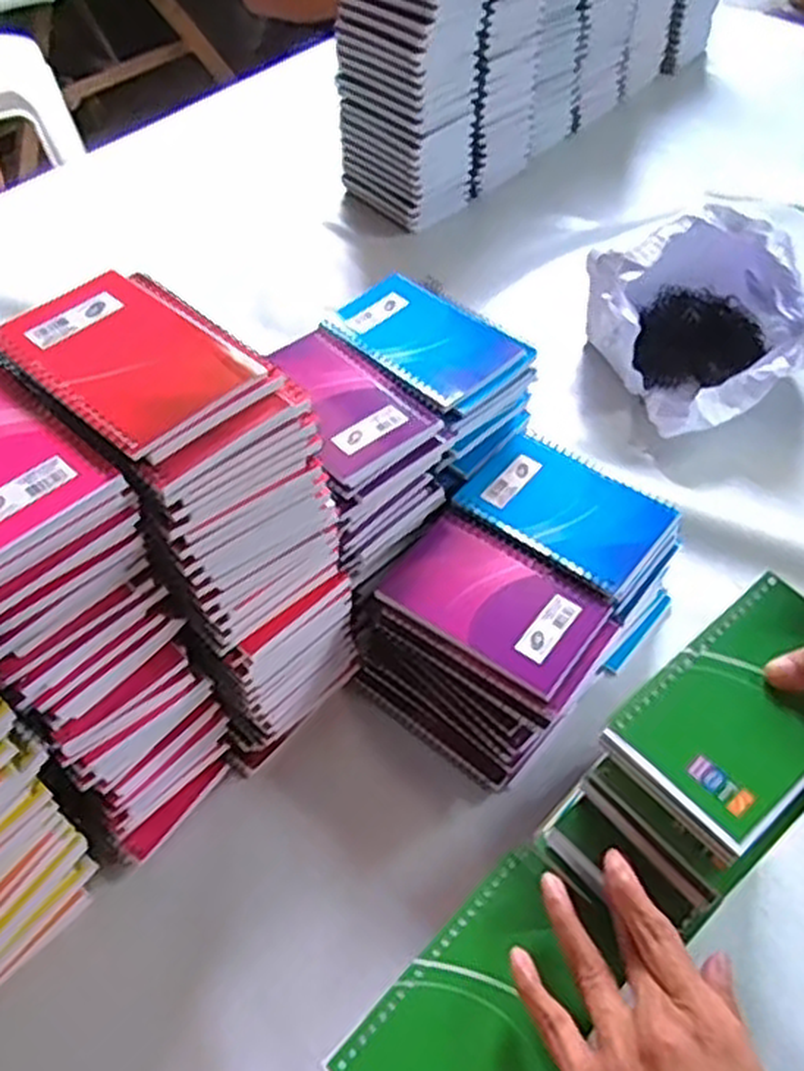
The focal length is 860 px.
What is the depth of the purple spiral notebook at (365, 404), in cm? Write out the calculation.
Edge pixels: (301, 337), (394, 465)
Real size ≈ 10.6 cm
Size in pixels = √((394 - 301)² + (465 - 337)²) = 158 px
Depth = focal length × real size / size in pixels = 860 × 10.6 / 158 = 57.7 cm
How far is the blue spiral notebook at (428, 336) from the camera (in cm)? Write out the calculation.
Edge pixels: (364, 292), (501, 388)
Real size ≈ 12.1 cm
Size in pixels = √((501 - 364)² + (388 - 292)²) = 167 px
Depth = focal length × real size / size in pixels = 860 × 12.1 / 167 = 62.3 cm
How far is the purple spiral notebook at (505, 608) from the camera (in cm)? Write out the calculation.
Edge pixels: (405, 552), (579, 659)
Real size ≈ 13.0 cm
Size in pixels = √((579 - 405)² + (659 - 552)²) = 204 px
Depth = focal length × real size / size in pixels = 860 × 13.0 / 204 = 54.8 cm
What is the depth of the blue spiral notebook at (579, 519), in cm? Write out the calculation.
Edge pixels: (488, 461), (658, 563)
Real size ≈ 13.6 cm
Size in pixels = √((658 - 488)² + (563 - 461)²) = 198 px
Depth = focal length × real size / size in pixels = 860 × 13.6 / 198 = 59.1 cm
